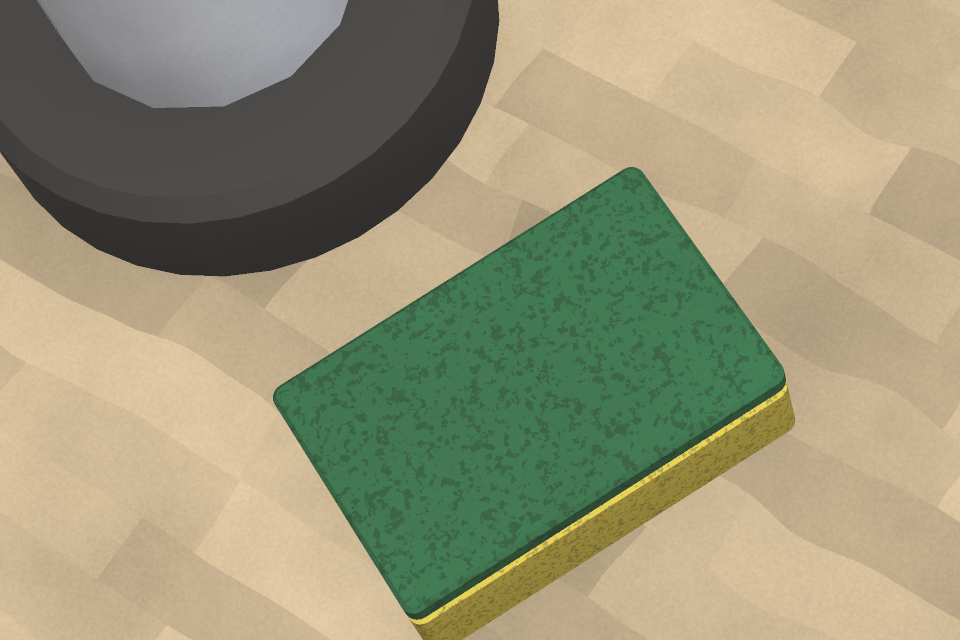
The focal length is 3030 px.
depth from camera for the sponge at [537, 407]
Around 0.587 m.
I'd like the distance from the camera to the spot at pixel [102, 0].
Around 0.578 m.
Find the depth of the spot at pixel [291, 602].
Around 0.611 m.
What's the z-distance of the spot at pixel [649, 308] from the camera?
Around 0.590 m.
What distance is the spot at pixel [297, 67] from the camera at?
Around 0.618 m.
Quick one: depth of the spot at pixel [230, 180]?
Around 0.611 m.
